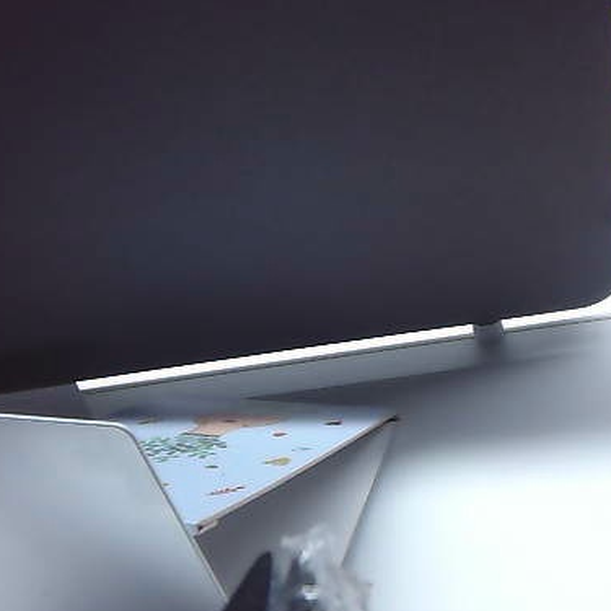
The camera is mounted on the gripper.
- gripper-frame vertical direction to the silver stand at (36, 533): Down
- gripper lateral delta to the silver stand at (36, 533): Left 14 cm
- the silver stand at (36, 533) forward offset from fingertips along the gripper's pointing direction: 16 cm
